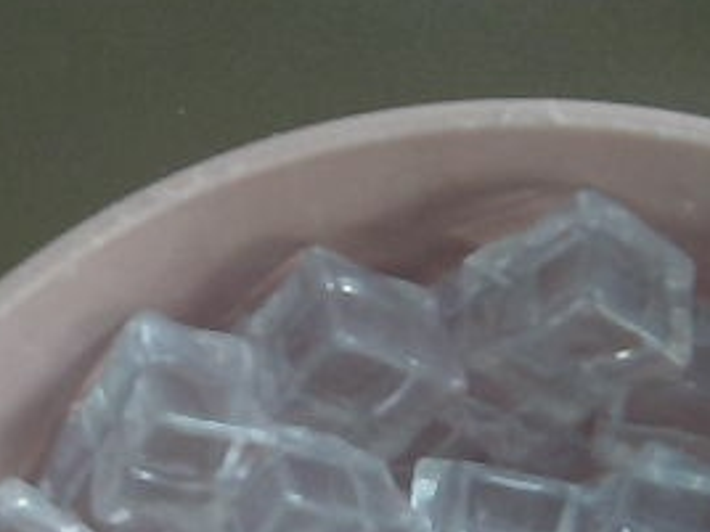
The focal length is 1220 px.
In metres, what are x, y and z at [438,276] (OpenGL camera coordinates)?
(0.012, -0.002, -0.178)

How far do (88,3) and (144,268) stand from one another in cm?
11.1

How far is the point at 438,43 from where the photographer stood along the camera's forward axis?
252mm

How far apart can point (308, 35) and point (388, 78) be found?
0.02 metres

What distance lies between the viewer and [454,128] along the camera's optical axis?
150 millimetres

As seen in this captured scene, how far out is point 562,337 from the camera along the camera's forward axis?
172mm

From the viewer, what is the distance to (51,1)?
25.1cm

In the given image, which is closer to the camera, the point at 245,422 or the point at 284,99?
the point at 245,422

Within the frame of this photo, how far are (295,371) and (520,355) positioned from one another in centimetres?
3.2

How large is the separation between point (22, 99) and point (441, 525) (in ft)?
0.42

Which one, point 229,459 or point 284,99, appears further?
point 284,99

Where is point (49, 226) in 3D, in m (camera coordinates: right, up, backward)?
(-0.062, 0.008, -0.245)

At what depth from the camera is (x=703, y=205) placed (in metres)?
0.16

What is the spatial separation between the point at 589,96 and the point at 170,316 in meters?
0.11

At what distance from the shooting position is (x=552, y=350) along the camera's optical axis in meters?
0.17

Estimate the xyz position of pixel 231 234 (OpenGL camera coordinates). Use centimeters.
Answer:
(-1.6, 0.4, -16.3)

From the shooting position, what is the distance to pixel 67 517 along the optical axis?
6.78 inches

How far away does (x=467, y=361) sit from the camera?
17.7cm

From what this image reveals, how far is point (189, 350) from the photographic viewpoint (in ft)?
0.57

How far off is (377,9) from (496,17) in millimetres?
24
